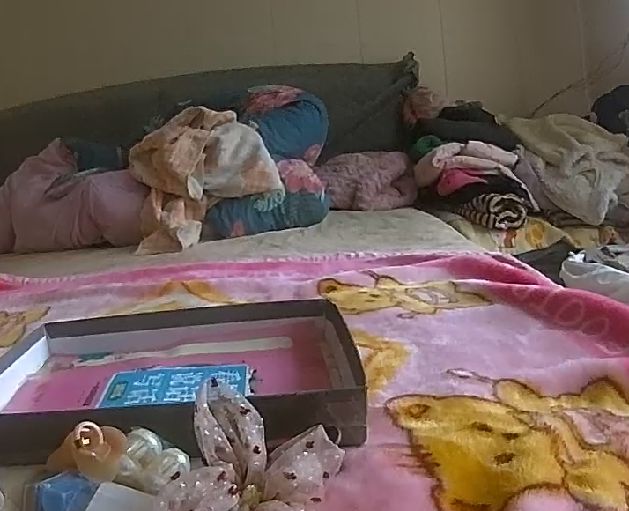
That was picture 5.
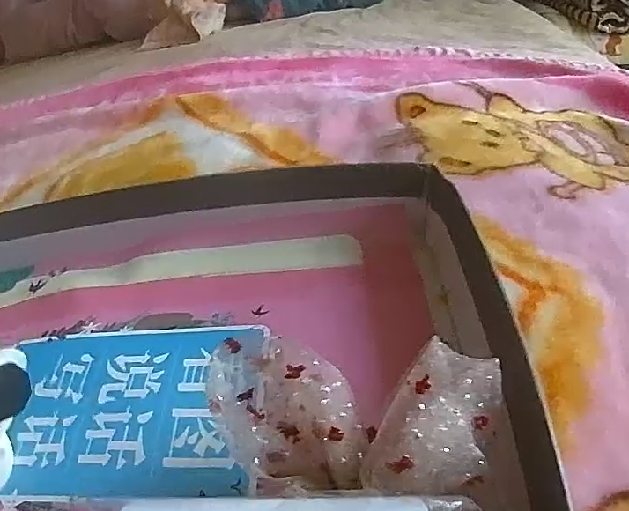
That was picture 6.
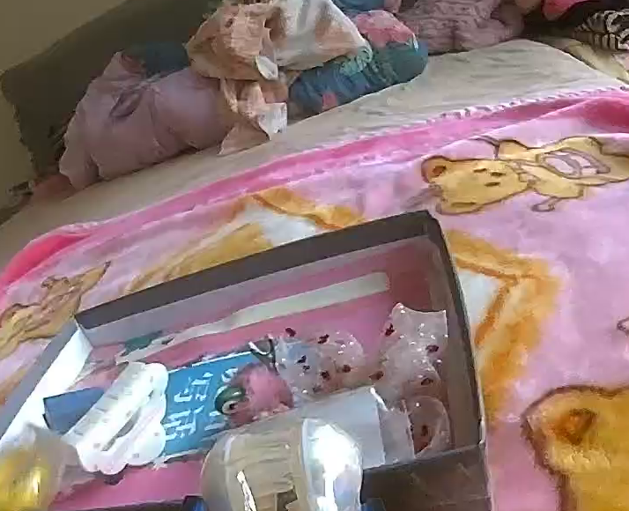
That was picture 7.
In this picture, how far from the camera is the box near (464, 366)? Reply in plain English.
The camera is 214 mm from the box near (464, 366).
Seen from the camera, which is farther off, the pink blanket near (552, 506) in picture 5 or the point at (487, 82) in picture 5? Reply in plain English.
the point at (487, 82) in picture 5
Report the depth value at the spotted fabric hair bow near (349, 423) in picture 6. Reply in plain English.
It's 139 mm away.
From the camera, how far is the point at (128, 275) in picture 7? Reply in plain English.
The camera is 583 mm from the point at (128, 275) in picture 7.
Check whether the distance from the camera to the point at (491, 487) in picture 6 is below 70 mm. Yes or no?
no
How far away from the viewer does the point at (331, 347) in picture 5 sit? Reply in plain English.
Maybe 493 mm.
